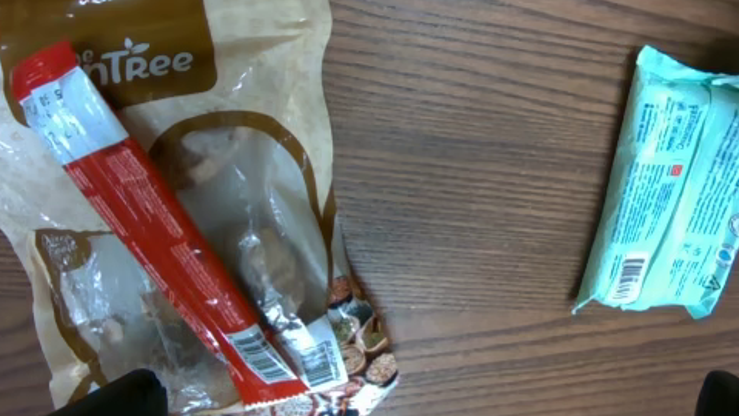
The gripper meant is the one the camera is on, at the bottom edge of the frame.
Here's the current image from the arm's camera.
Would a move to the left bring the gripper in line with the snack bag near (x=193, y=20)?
Yep
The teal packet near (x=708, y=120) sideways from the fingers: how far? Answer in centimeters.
12.7 centimeters right
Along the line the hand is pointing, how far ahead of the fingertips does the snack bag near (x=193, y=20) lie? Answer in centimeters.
12.1 centimeters
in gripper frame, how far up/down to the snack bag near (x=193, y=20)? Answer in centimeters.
5.8 centimeters up
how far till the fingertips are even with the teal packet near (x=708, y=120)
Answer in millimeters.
145 millimeters
